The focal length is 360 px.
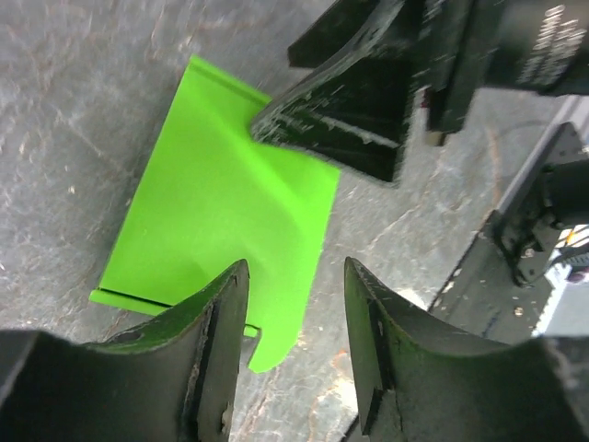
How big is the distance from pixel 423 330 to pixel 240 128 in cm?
14.7

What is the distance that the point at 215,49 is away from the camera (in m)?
0.218

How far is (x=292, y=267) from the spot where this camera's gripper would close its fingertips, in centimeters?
5.0

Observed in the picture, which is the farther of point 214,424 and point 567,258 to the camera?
point 567,258

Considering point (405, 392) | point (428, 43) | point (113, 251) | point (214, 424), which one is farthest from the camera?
point (113, 251)

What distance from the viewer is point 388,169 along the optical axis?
0.546ft

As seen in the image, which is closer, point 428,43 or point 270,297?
point 428,43

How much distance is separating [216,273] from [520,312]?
0.294 m

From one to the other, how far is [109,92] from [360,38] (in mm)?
134

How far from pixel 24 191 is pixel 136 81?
7.9cm

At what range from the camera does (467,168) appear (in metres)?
0.321

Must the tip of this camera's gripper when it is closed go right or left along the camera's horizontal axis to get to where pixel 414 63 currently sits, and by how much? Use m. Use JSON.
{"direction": "right", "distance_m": 0.043}

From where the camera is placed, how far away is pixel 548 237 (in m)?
0.347

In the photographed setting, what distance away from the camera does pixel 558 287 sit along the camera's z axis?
37.0cm

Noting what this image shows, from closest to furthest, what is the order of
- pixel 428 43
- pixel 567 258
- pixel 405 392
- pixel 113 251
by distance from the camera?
1. pixel 405 392
2. pixel 428 43
3. pixel 113 251
4. pixel 567 258

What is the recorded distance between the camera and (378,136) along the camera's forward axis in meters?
0.158

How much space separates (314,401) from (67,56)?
23.8 cm

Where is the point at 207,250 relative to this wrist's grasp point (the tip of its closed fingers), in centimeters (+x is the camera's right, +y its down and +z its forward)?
(-4.3, -0.6, 2.9)

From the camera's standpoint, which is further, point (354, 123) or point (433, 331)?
point (354, 123)

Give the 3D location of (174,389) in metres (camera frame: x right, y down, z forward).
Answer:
(-0.022, 0.029, 0.063)

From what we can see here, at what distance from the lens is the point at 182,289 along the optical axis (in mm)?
171

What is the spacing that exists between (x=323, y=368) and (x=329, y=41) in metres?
0.203

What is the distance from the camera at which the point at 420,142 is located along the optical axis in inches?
11.62

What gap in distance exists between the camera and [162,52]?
0.202 m

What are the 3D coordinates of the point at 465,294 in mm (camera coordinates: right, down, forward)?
(139, 61, 302)

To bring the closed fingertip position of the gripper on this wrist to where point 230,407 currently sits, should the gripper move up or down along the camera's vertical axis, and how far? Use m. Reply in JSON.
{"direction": "down", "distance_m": 0.039}

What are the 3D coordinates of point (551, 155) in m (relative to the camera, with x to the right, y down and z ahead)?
(0.262, -0.070, 0.372)
